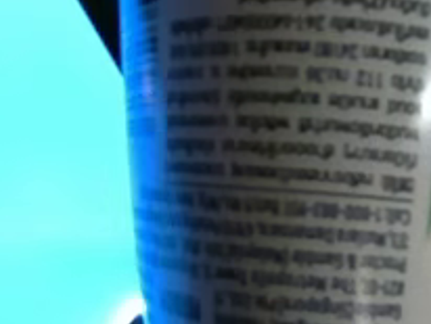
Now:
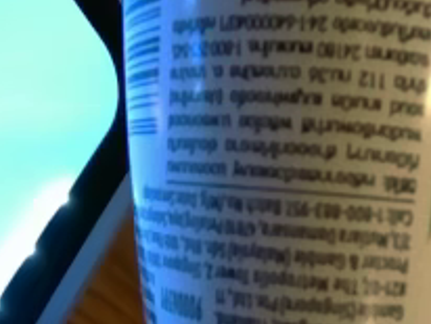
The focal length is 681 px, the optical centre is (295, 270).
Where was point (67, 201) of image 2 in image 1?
[145, 309]
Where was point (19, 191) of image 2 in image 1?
[108, 300]
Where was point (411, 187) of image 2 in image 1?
moved
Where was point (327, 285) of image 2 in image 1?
moved
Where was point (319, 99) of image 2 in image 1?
moved
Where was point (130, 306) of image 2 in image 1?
out of view
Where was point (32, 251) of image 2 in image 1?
out of view
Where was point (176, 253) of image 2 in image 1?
moved
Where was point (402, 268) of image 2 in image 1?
moved
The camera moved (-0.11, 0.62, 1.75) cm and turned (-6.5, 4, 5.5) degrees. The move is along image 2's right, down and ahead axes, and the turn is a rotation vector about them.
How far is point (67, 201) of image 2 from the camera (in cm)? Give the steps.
Match in image 1: (145, 309)
Lens distortion: small
With the camera's turn undone = (145, 309) rotated by (6.5, -4, -5.5) degrees = (95, 249)
Disparity in y = 249 − 201 = 48 px
Pixels from centre = 249 − 270 = -21 px
Depth = (focal length × move down − pixels from centre × move ahead) / disparity = (681 × 0.62 − (-21) × 1.75) / 48 = (422.22 − (-36.75)) / 48 = 458.97 / 48 = 9.6 cm
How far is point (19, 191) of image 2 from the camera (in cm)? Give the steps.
Match in image 1: (108, 300)
Lens distortion: small
With the camera's turn undone = (108, 300) rotated by (6.5, -4, -5.5) degrees = (56, 243)
Disparity in y = 243 − 191 = 52 px
Pixels from centre = 243 − 270 = -27 px
Depth = (focal length × move down − pixels from centre × move ahead) / disparity = (681 × 0.62 − (-27) × 1.75) / 52 = (422.22 − (-47.25)) / 52 = 469.47 / 52 = 9.0 cm
